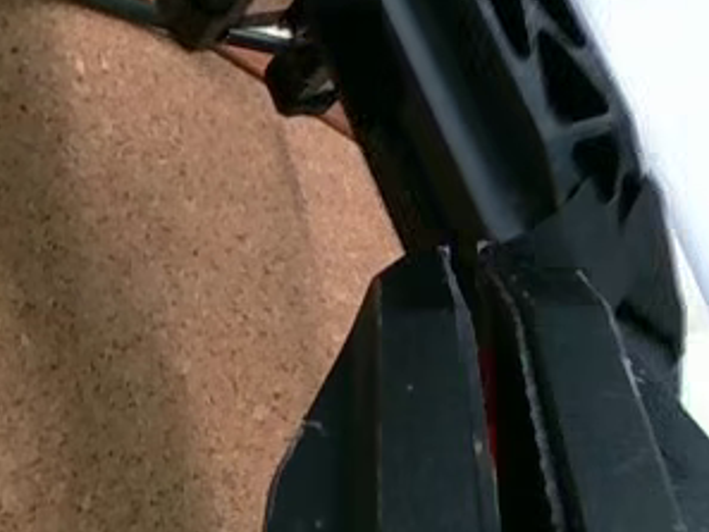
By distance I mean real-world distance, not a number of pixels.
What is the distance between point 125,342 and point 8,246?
0.097ft

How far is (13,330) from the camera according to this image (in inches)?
6.60

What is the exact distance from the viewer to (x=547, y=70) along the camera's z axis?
106 mm

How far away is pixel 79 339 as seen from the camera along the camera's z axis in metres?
0.18

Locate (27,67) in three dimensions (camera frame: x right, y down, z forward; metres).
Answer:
(-0.071, -0.043, 0.203)

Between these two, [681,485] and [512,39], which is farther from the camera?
[512,39]

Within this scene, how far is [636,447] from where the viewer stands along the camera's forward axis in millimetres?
66

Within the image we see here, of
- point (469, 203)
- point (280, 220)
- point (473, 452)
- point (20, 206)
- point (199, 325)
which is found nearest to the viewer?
point (473, 452)

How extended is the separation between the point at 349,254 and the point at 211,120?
5.8 cm

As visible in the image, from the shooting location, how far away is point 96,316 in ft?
0.61

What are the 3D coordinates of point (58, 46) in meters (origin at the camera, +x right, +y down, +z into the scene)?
(-0.068, -0.051, 0.215)

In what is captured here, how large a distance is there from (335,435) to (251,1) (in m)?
0.06

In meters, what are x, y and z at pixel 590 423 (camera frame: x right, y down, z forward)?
(0.017, 0.011, 0.068)

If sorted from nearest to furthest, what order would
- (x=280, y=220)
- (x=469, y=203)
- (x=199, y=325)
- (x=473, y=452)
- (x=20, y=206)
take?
(x=473, y=452) → (x=469, y=203) → (x=20, y=206) → (x=199, y=325) → (x=280, y=220)

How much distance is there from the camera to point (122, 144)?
21.7 centimetres

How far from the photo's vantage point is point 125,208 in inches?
8.16

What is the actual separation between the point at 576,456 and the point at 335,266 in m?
0.21

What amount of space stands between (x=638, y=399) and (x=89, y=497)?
0.392 feet

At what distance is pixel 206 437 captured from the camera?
19.5 cm

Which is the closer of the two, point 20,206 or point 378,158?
point 378,158

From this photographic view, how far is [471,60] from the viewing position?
10.0 cm

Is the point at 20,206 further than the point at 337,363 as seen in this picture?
Yes
